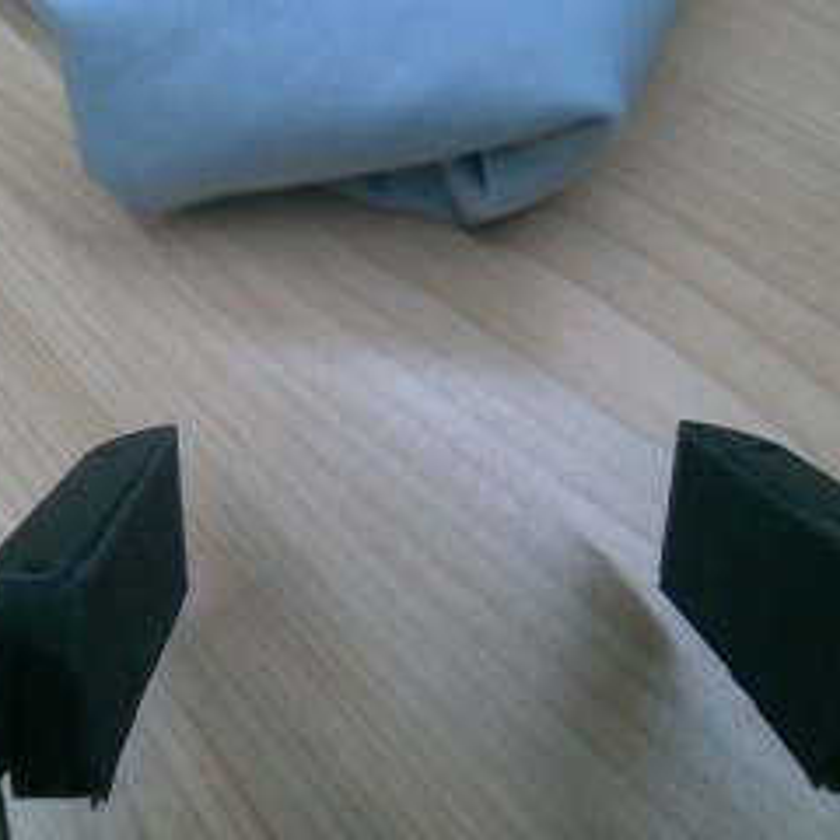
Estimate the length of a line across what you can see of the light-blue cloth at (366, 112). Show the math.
True span ≈ 8.6 cm
Edge pixels: (71, 112), (624, 112)
Span in the image = 624 − 71 = 553 px
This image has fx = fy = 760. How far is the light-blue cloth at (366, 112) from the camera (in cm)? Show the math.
Depth = focal length × true span ÷ span in the image = 760 × 8.6 ÷ 553 = 11.8 cm
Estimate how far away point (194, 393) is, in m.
0.125
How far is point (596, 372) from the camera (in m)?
0.126
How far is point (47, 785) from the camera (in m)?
0.064
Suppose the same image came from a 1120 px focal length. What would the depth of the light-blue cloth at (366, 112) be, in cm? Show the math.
Depth = focal length × true span ÷ span in the image = 1120 × 8.6 ÷ 553 = 17.4 cm
